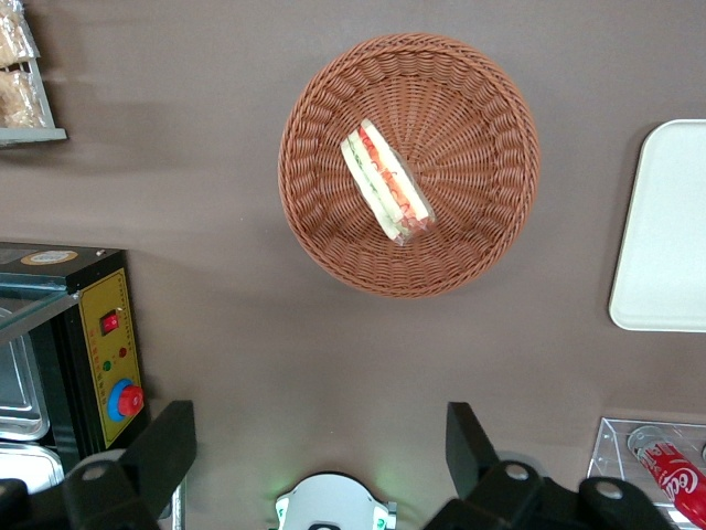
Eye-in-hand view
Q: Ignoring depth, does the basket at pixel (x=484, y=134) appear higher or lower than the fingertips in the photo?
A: higher
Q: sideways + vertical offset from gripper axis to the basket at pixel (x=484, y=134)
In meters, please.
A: 0.166 metres right, 0.154 metres up
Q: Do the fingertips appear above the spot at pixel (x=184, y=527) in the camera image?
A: yes
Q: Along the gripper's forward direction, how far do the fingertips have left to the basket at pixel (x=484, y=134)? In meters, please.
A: approx. 0.368 metres
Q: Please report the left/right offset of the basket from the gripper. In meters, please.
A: 0.166 metres right
